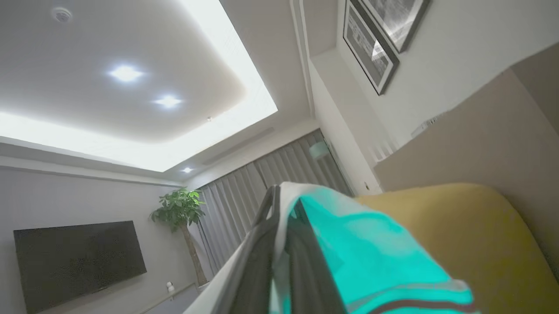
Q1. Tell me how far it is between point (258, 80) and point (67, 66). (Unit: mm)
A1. Just about 1855 millimetres.

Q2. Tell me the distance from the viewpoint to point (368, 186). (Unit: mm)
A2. Approximately 2364 millimetres.

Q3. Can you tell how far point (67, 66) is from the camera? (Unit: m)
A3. It's 1.704 metres away.

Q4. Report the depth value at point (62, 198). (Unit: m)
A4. Approximately 2.365 metres.

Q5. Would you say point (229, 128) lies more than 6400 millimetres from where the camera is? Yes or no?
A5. No.

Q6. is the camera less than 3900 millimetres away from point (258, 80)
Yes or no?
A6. Yes.

